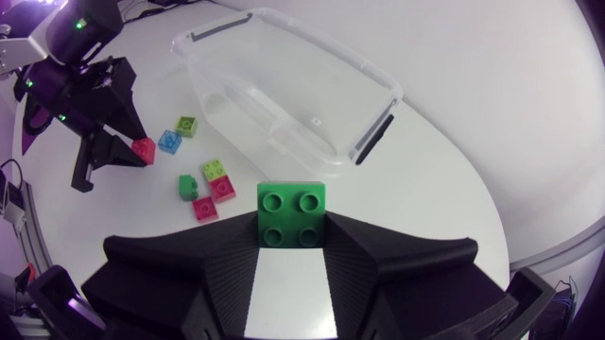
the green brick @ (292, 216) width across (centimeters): 3.1
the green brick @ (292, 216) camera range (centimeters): 9.6
